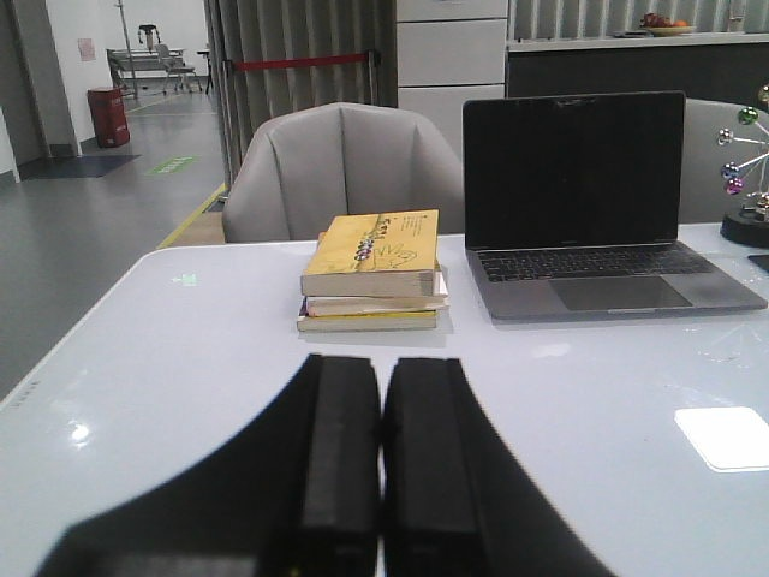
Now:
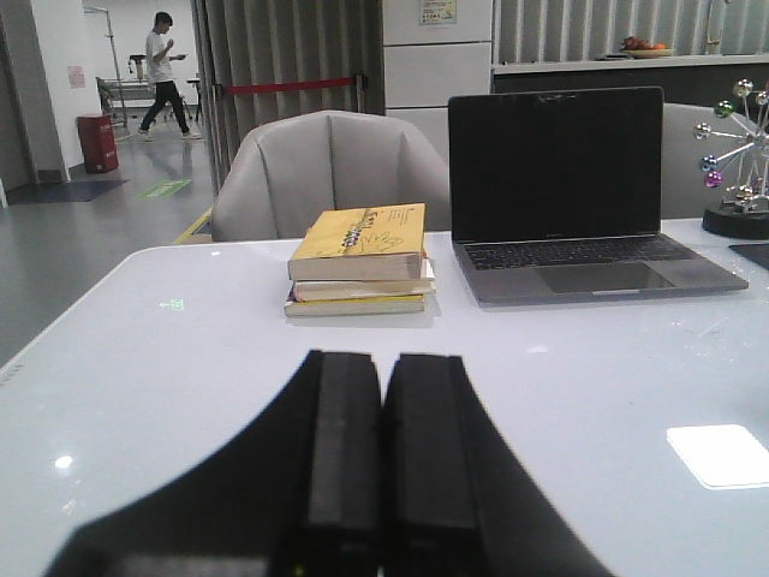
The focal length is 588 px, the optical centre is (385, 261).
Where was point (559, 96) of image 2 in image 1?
[578, 101]
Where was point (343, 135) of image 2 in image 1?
[355, 129]
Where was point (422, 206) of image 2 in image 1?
[435, 212]
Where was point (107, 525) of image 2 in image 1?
on the gripper
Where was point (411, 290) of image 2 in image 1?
[424, 306]
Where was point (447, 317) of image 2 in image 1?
[460, 333]
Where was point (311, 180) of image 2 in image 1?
[323, 175]
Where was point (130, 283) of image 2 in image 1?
[143, 289]
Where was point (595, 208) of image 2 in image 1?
[612, 215]
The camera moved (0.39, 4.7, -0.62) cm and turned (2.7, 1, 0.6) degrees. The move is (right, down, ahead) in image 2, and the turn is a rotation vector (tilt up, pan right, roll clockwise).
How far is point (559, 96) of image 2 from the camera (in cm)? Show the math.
Match in image 1: (578, 101)
Lens distortion: small
Corrected for the turn = (578, 101) rotated by (-2.7, -1, -0.6) degrees = (563, 129)
Shift in y = 129 - 96 = 33 px
Pixels from centre = 129 - 261 = -132 px
Depth = (focal length × move down - pixels from centre × move ahead) / shift = (588 × 4.7 - (-132) × (-0.62)) / 33 = (2763.6 - 81.84) / 33 = 2681.76 / 33 = 81.3 cm
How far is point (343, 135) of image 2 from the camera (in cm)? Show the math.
Match in image 1: (355, 129)
Lens distortion: small
Corrected for the turn = (355, 129) rotated by (-2.7, -1, -0.6) degrees = (344, 158)
Shift in y = 158 - 135 = 23 px
Pixels from centre = 158 - 261 = -103 px
Depth = (focal length × move down - pixels from centre × move ahead) / shift = (588 × 4.7 - (-103) × (-0.62)) / 23 = (2763.6 - 63.86) / 23 = 2699.74 / 23 = 117.4 cm
